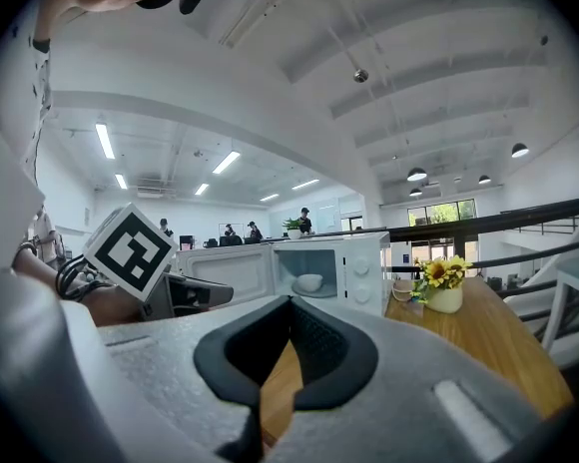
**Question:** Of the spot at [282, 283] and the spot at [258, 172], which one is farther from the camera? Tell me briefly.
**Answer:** The spot at [258, 172] is farther.

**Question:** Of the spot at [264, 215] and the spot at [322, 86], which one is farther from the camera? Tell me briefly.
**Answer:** The spot at [264, 215] is farther.

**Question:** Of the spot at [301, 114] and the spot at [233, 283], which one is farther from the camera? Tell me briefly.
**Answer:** The spot at [301, 114] is farther.

